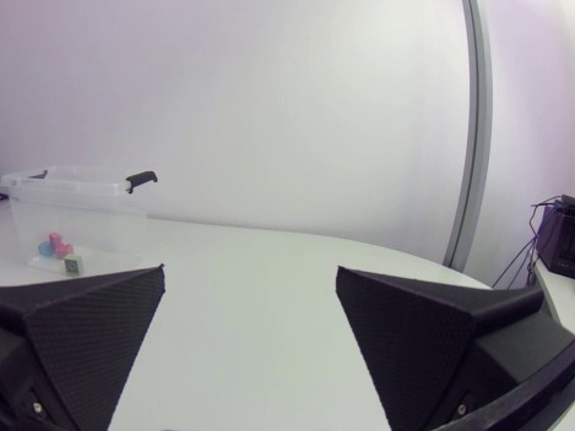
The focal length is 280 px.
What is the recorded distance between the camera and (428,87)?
72.9 cm

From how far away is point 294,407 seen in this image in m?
0.240

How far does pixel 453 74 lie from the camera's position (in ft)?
2.362

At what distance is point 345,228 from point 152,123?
64.6 cm

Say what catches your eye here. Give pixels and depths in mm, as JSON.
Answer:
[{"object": "container", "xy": [68, 197], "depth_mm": 327}]

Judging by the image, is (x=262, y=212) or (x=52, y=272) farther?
(x=262, y=212)

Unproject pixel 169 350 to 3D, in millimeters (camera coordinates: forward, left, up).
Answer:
(289, 138, -168)

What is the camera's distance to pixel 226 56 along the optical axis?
655 millimetres

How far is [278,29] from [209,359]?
2.530 feet

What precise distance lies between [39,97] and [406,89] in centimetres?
120.8

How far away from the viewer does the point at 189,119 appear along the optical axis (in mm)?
699

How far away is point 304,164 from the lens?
0.768 meters

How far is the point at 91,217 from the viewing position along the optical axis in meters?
0.344

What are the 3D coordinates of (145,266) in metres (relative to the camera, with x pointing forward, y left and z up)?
(0.481, 0.270, -0.101)

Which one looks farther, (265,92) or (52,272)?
(265,92)

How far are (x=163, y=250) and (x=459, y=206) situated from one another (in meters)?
0.738

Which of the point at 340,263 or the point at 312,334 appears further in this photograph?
the point at 340,263

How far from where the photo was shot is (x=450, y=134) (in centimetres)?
78.0
